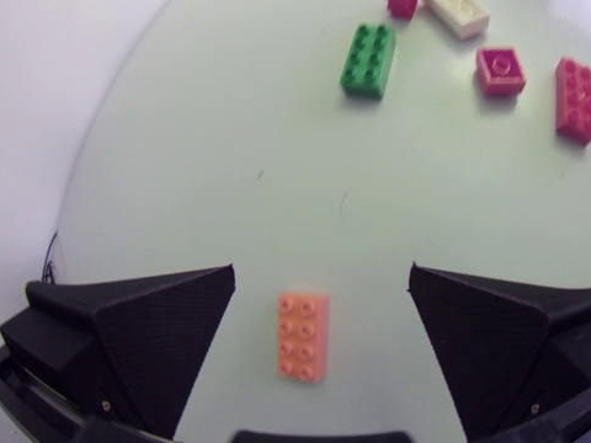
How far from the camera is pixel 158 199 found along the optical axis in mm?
297

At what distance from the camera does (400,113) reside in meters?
0.186

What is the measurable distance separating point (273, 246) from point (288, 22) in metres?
0.234

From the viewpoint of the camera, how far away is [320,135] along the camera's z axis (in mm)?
213

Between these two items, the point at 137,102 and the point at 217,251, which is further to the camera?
the point at 137,102

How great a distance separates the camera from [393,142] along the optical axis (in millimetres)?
186

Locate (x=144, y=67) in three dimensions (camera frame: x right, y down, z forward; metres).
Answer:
(-0.272, -0.260, 0.383)

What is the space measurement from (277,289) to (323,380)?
0.265 feet

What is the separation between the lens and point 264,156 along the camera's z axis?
0.771 feet

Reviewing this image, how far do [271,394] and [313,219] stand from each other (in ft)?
0.505

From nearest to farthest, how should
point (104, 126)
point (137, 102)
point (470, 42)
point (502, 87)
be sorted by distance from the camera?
point (502, 87) < point (470, 42) < point (137, 102) < point (104, 126)

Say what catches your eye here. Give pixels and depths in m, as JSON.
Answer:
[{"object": "orange brick", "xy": [303, 332], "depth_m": 0.178}]

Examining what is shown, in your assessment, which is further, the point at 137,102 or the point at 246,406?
the point at 137,102

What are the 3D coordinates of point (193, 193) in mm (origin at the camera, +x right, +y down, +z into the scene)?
(-103, -26, 269)

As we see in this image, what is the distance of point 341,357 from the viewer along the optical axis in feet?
0.608

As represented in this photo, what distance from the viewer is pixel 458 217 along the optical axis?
0.529 ft

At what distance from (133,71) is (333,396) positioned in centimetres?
56.8

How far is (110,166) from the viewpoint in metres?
0.375
